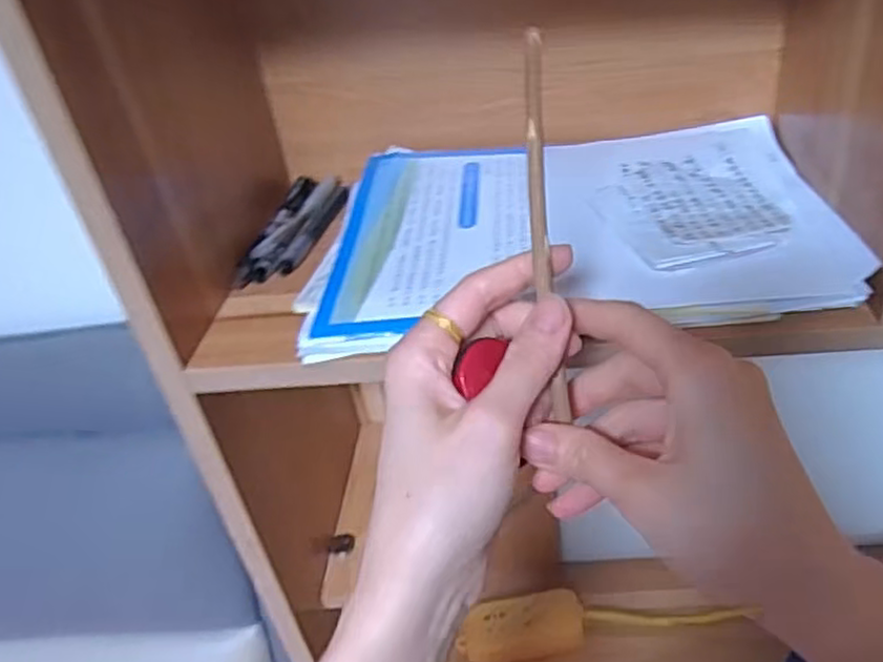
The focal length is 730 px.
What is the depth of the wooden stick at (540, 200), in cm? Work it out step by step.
Edges: (525, 32), (560, 423)
Physical size across the view ≈ 16.1 cm
Apparent size = √((560 − 525)² + (423 − 32)²) = 393 px
Distance = focal length × physical size / apparent size = 730 × 16.1 / 393 = 29.9 cm
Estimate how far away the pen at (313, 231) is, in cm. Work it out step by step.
Edges: (347, 187), (280, 275)
Physical size across the view ≈ 7.7 cm
Apparent size = √((347 − 280)² + (275 − 187)²) = 111 px
Distance = focal length × physical size / apparent size = 730 × 7.7 / 111 = 50.6 cm
